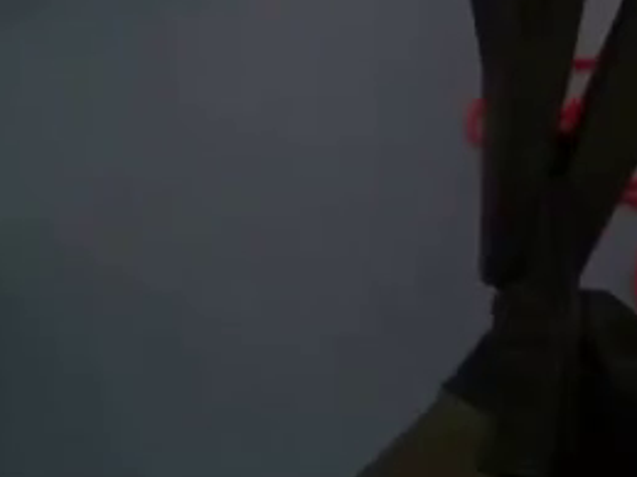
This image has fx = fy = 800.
what's the real distance the spot at x=227, y=392 to the spot at x=522, y=143 0.122 metres
Compare the depth of the spot at x=522, y=143 and the spot at x=210, y=443. Which is farther? the spot at x=210, y=443
Estimate, in the real 3D scene, the distance from the spot at x=190, y=138 to the spot at x=596, y=234. 0.178 metres
How far from the camera would you say the spot at x=190, y=138 is? 0.265 metres
How far is the spot at x=338, y=315 from me, looking through this camera? 0.217 metres
Give the depth of the spot at x=596, y=234 relative to the camera. 0.109 metres
depth of the spot at x=439, y=217 0.233 metres
